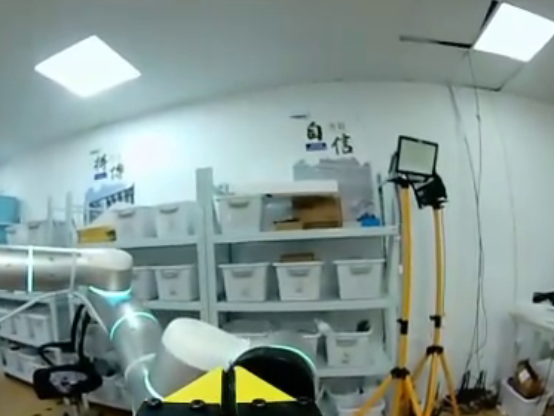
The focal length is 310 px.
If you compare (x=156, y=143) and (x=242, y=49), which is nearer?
(x=242, y=49)

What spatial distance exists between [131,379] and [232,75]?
2387 millimetres

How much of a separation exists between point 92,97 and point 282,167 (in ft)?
5.743

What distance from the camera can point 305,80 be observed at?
2508 millimetres

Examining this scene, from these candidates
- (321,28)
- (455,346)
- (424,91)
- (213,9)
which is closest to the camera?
(213,9)

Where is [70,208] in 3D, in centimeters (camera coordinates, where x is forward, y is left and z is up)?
(206.9, 159.2, 4.6)

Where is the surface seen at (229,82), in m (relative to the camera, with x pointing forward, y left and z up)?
(2.460, 0.361, 1.059)

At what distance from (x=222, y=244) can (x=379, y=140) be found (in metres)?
1.455

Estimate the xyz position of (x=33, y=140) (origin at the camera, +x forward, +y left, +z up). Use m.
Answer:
(2.746, 2.711, 0.908)

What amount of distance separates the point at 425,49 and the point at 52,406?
4085mm

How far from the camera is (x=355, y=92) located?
2.456 metres

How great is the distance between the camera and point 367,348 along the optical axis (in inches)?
64.90

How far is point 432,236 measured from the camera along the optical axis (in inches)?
85.59

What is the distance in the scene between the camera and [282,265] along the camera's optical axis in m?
1.789

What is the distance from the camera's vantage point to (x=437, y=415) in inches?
68.11

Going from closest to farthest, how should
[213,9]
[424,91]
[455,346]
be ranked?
[213,9]
[455,346]
[424,91]

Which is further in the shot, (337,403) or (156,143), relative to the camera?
(156,143)

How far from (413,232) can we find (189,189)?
1790mm

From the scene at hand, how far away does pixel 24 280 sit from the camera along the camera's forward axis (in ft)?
1.558

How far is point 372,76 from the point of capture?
2403mm

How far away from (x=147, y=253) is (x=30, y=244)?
3.603ft

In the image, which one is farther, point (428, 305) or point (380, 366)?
point (428, 305)

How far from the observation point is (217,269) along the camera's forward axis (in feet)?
6.207
